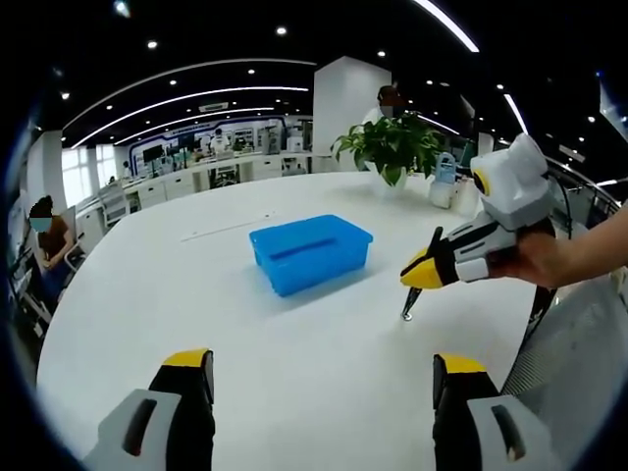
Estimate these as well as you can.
| camera range to the tweezers located at column 409, row 307 | 0.24 m |
| est. distance pixel column 476, row 177 to the tweezers located at column 409, row 307 | 0.17 m |
| pixel column 429, row 143 range from camera | 0.57 m |
| pixel column 455, row 326 depth from viewpoint | 0.22 m |
| depth margin pixel column 272, row 152 over pixel column 159, row 183 | 1.09 m |
